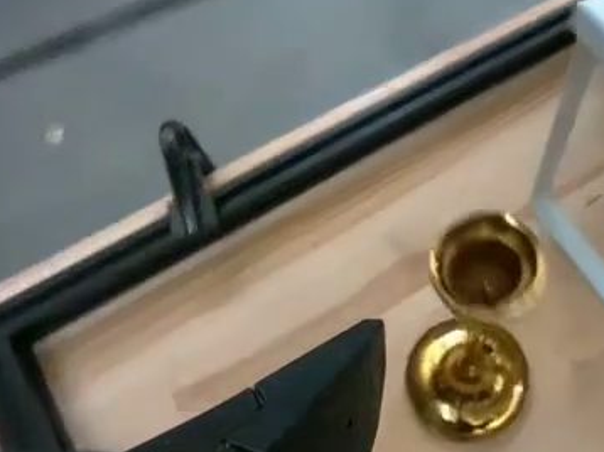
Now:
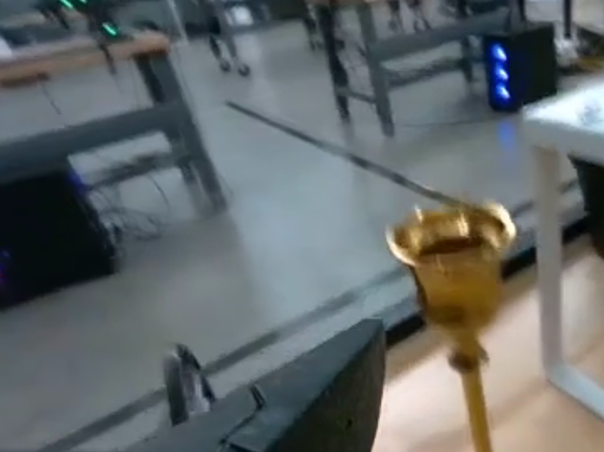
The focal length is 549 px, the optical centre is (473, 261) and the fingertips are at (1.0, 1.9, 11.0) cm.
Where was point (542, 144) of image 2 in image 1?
[591, 48]
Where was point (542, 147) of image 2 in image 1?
[589, 50]
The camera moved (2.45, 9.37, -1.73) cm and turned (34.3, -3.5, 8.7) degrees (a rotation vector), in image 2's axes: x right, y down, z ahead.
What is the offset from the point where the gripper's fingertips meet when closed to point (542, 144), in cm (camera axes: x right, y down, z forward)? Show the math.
Same point in image 1: (591, 48)
Lens distortion: small
Corrected for the turn = (591, 48) rotated by (-34.3, 3.5, -8.7) degrees = (613, 369)
Parallax in y = 369 - 144 = 225 px
Pixels from centre = 369 - 261 = 108 px
Depth = (focal length · move down - pixels from centre · move ahead) / parallax = (549 · 9.37 - 108 · (-1.73)) / 225 = (5144.13 - (-186.84)) / 225 = 5330.97 / 225 = 23.7 cm
Right of the camera = (x - centre x) · depth / focal length = (542 - 473) · 23.7 / 549 = 3.0 cm
Down from the camera = (y - centre y) · depth / focal length = (144 - 261) · 23.7 / 549 = -5.1 cm
From the fingertips = (right, down, depth) - fingertips = (3.0, -5.1, 23.7) - (1.0, 1.9, 11.0) = (2.0, -7.0, 12.7) cm
If I closed now, would that point be between the fingertips? no
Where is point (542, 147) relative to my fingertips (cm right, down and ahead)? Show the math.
Same point in image 1: (589, 50)
Lens distortion: small
Corrected for the turn = (589, 50) rotated by (-34.3, 3.5, -8.7) degrees = (611, 372)
Parallax in y = 372 - 147 = 225 px
Pixels from centre = 372 - 261 = 111 px
Depth = (focal length · move down - pixels from centre · move ahead) / parallax = (549 · 9.37 - 111 · (-1.73)) / 225 = (5144.13 - (-192.03)) / 225 = 5336.16 / 225 = 23.7 cm
Right of the camera = (x - centre x) · depth / focal length = (542 - 473) · 23.7 / 549 = 3.0 cm
Down from the camera = (y - centre y) · depth / focal length = (147 - 261) · 23.7 / 549 = -4.9 cm
From the fingertips = (right, down, depth) - fingertips = (3.0, -4.9, 23.7) - (1.0, 1.9, 11.0) = (2.0, -6.8, 12.7) cm
If I closed now, would that point be between the fingertips? no
